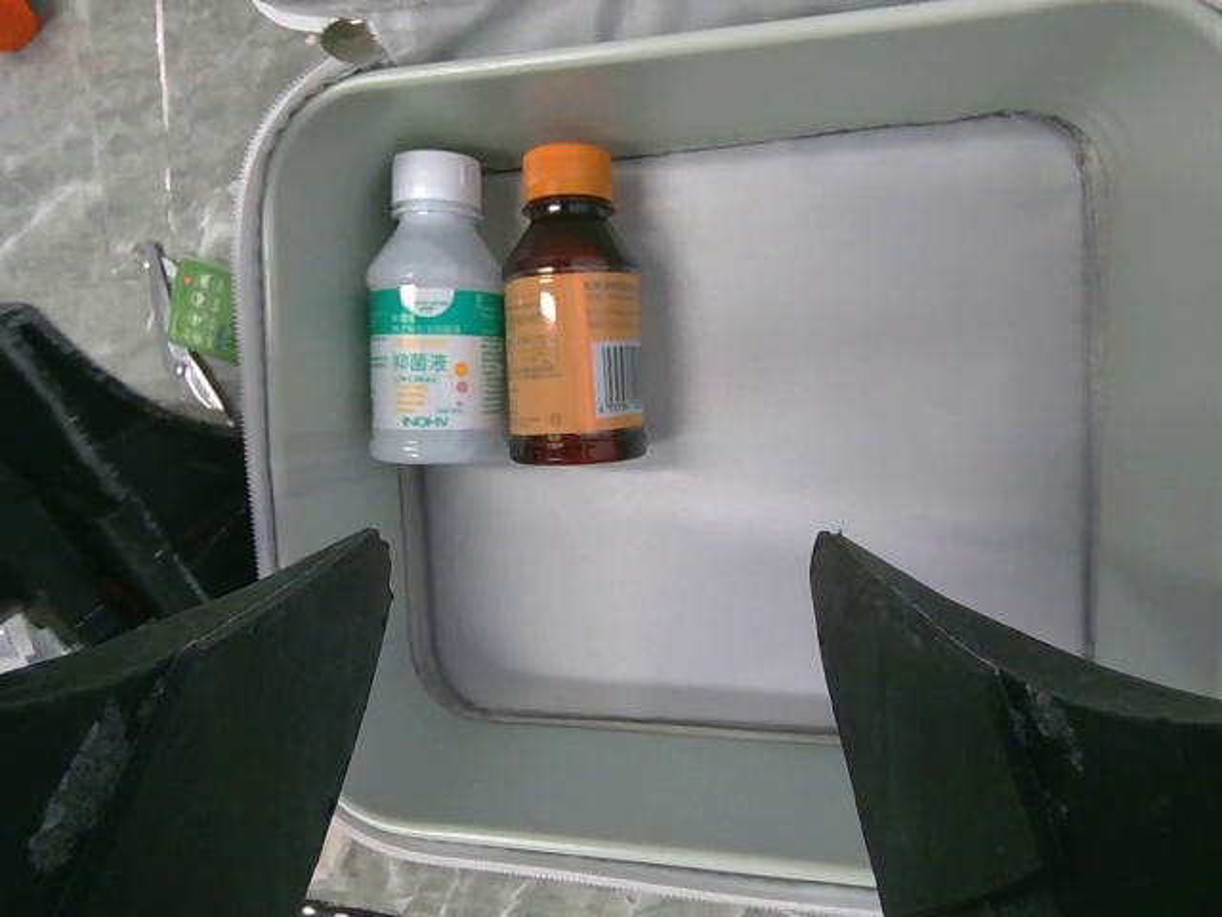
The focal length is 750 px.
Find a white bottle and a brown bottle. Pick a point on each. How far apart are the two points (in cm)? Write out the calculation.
White bottle: at (434, 277), depth ≈ 23.6 cm
Brown bottle: at (569, 291), depth ≈ 22.5 cm
Difference in the image plane ≈ 4.4 cm
Depth difference = 23.6 − 22.5 = 1.1 cm
Straight-line distance = √(difference in the image plane² + depth difference²) = √(4.4² + 1.1²) = 4.5 cm
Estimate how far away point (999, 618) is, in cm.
24.7
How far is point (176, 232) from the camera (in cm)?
31.0
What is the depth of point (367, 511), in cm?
25.7
